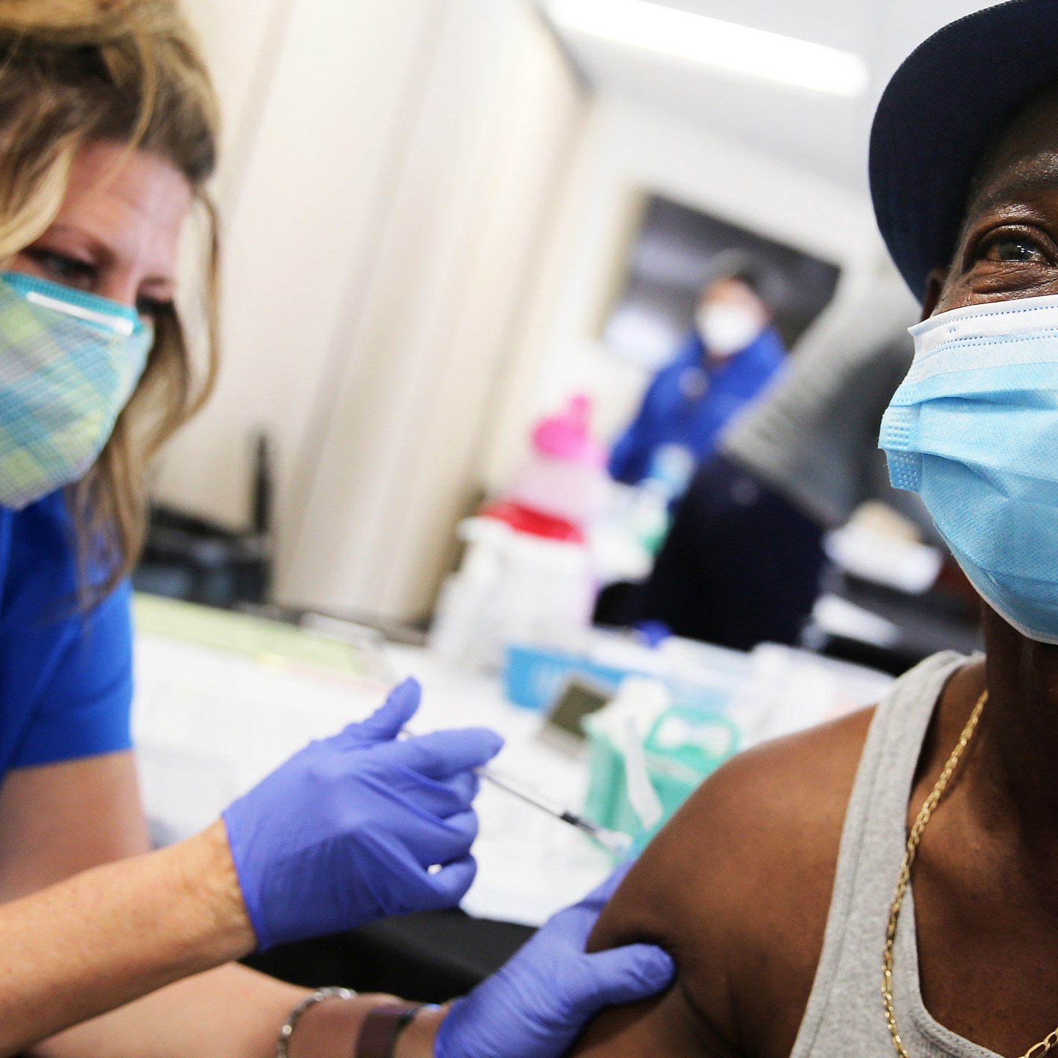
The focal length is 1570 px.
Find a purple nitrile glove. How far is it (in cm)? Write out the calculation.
Position in the image: (359, 827)
Opposite edges: (246, 901), (498, 737)
Size in the image = √((498 - 246)² + (901 - 737)²) = 301 px
Actual size ≈ 14.1 cm
Depth = focal length × actual size / size in the image = 1570 × 14.1 / 301 = 73.5 cm
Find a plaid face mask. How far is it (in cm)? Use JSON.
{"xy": [19, 384], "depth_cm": 81.6}
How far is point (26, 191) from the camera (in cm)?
81.5
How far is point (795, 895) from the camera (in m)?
0.69
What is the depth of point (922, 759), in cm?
72.4
